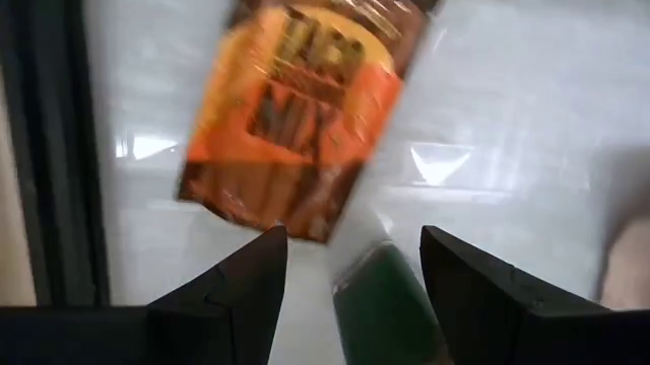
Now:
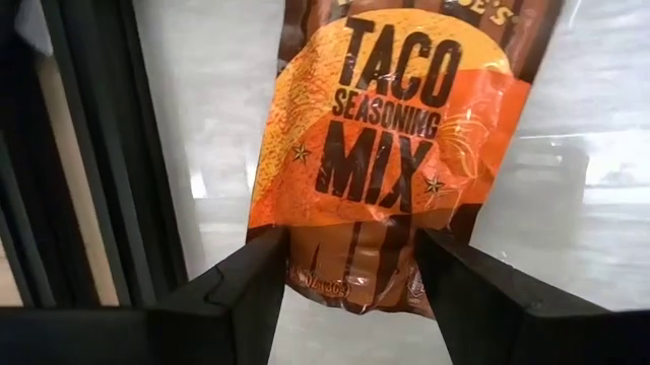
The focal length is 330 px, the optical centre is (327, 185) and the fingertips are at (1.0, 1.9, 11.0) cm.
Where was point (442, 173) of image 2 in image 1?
[343, 136]
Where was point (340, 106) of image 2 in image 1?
[275, 73]
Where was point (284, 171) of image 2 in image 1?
[222, 116]
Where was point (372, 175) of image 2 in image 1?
[294, 129]
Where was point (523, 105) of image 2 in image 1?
[398, 96]
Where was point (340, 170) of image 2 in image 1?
[270, 121]
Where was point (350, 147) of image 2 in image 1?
[279, 105]
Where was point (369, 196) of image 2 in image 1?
[290, 144]
